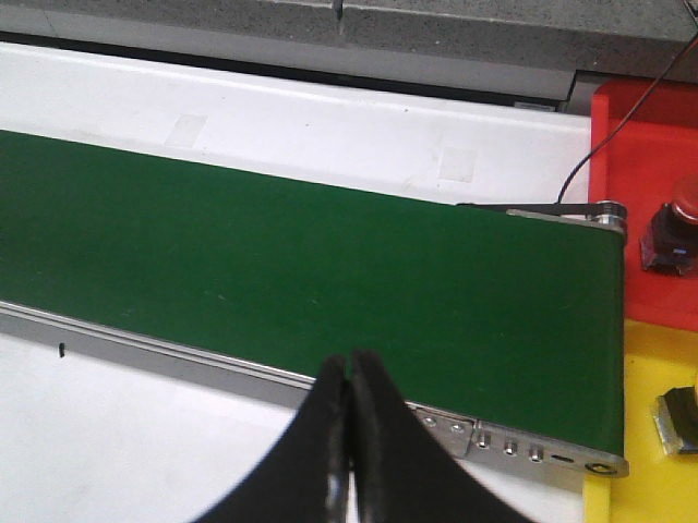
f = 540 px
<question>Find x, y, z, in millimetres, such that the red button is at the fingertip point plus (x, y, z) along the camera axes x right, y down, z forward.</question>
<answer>(221, -63, 242)</answer>
